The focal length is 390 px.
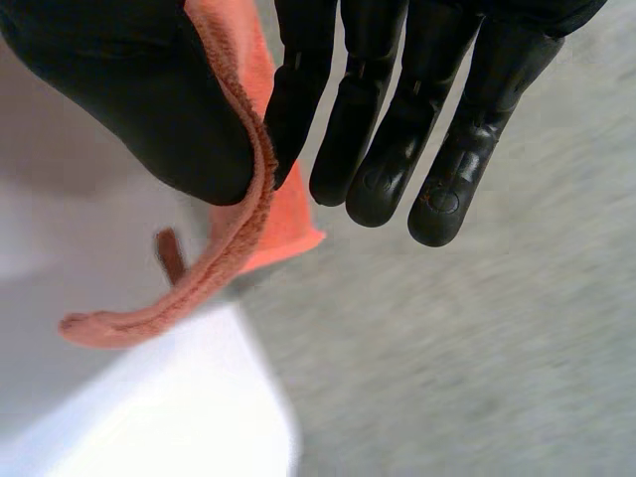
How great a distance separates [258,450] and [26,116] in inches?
16.60

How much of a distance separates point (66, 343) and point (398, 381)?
432mm

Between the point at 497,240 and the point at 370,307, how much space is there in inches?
7.63

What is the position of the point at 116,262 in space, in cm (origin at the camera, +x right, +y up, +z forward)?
(-18.7, -2.6, 36.9)

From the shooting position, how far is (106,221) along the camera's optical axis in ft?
1.253

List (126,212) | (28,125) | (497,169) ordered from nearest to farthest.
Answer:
(28,125) → (126,212) → (497,169)

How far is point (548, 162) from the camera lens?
50.3cm

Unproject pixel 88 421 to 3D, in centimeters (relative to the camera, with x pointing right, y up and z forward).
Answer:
(-15.6, -12.9, 26.8)

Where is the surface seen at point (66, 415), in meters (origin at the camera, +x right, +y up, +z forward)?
(-0.163, -0.119, 0.254)

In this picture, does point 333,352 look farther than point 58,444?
Yes

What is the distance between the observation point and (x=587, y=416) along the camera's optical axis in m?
0.529

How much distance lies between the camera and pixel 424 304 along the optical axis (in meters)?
0.544

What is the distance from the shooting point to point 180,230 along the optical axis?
20.56 inches

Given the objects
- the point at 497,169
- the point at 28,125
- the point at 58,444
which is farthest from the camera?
the point at 497,169

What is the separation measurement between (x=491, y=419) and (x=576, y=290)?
0.214 m

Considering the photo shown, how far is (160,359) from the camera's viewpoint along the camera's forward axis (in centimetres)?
36.7

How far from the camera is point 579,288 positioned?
1.685 feet

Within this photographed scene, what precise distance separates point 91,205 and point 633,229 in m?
0.635

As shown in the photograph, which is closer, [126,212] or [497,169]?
[126,212]

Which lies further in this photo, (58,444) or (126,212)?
(126,212)

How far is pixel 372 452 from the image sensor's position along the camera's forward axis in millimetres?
577

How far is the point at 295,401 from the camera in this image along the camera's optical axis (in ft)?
1.921

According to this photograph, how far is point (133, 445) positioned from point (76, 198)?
0.715 feet
